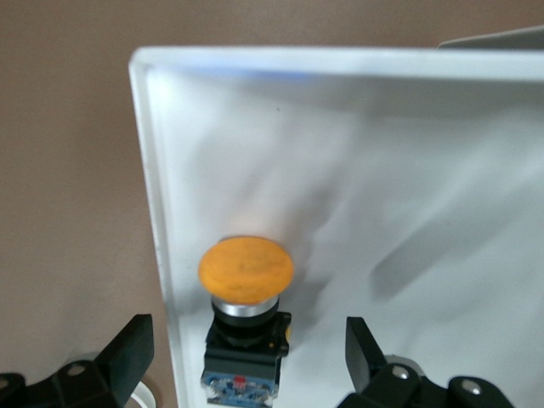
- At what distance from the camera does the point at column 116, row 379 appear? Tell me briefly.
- Roughly 4.6 inches from the viewpoint.
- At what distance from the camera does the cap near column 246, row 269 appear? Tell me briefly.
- Roughly 6.2 inches from the viewpoint.
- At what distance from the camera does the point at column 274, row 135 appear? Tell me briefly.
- Roughly 5.7 inches from the viewpoint.
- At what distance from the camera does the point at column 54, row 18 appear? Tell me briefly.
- Roughly 12.2 inches from the viewpoint.
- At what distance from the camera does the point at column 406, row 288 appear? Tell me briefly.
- Roughly 7.0 inches from the viewpoint.
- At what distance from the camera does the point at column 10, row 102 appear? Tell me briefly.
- Roughly 13.7 inches from the viewpoint.
